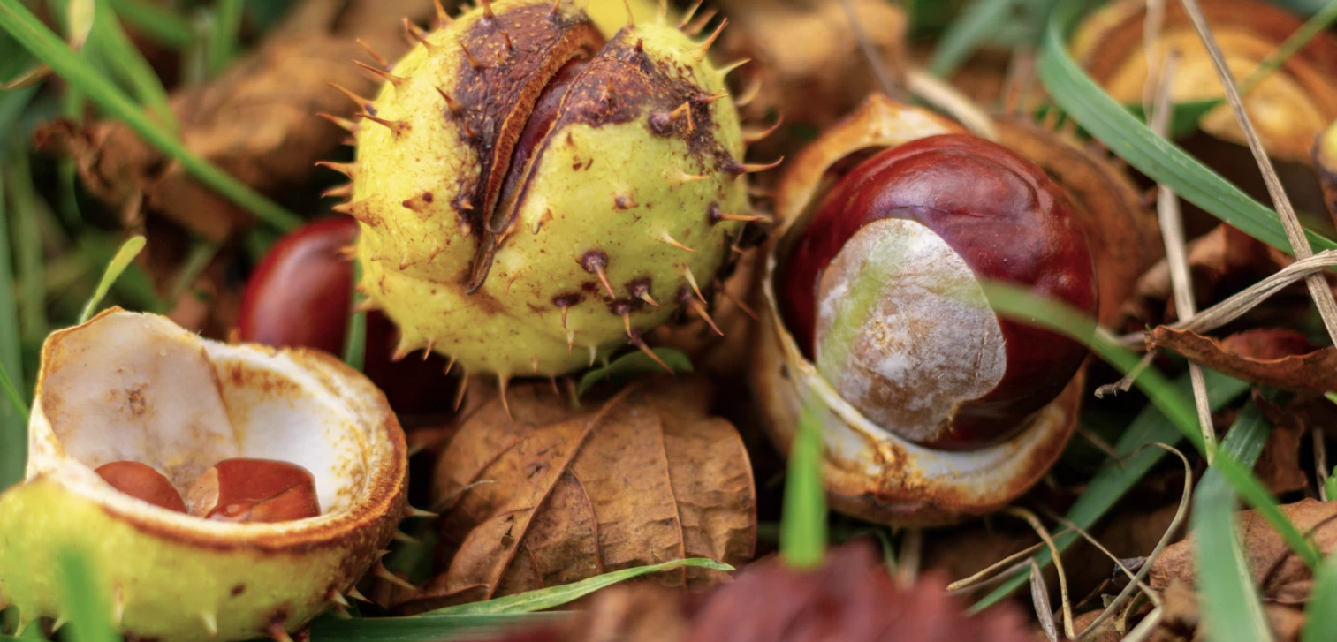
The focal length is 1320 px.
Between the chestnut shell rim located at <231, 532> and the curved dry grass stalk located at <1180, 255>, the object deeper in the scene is the curved dry grass stalk.
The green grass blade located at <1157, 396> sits 5.1 inches from the camera.
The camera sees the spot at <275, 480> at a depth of 6.1 inches.
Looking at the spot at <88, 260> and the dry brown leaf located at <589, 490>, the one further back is the spot at <88, 260>.
